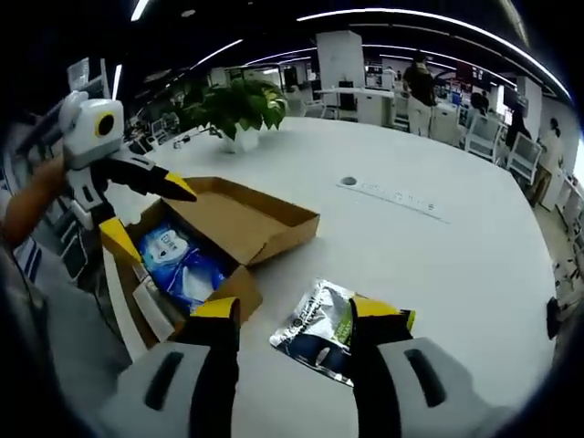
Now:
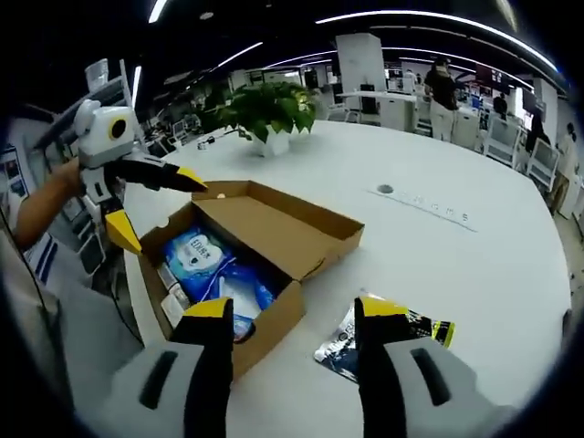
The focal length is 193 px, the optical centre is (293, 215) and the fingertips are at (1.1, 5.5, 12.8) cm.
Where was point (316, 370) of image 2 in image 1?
[272, 354]
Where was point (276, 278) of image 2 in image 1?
[229, 265]
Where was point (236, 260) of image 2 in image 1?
[199, 251]
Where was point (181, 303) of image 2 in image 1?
[151, 293]
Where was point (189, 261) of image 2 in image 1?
[158, 254]
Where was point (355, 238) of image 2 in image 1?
[309, 227]
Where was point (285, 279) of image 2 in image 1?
[234, 265]
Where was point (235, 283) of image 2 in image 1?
[197, 271]
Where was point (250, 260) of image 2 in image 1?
[210, 250]
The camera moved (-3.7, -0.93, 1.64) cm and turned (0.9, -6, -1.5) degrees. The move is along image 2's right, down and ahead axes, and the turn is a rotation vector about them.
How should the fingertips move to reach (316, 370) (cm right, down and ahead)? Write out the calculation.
In image 1: (272, 354)
Lens distortion: too large to triangulate
Estimated depth: about 17.4 cm
Right of the camera: about 2.8 cm
Down from the camera: about 18.4 cm
Offset = (right, down, depth) - fingertips = (2.8, 18.4, 17.4) - (1.1, 5.5, 12.8) = (1.7, 12.9, 4.6) cm
Between the fingers? no
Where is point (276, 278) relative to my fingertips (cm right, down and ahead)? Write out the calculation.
In image 1: (229, 265)
Lens distortion: too large to triangulate
Estimated depth: about 21.6 cm
Right of the camera: about -1.9 cm
Down from the camera: about 7.4 cm
Offset = (right, down, depth) - fingertips = (-1.9, 7.4, 21.6) - (1.1, 5.5, 12.8) = (-3.0, 1.9, 8.8) cm
Between the fingers? no
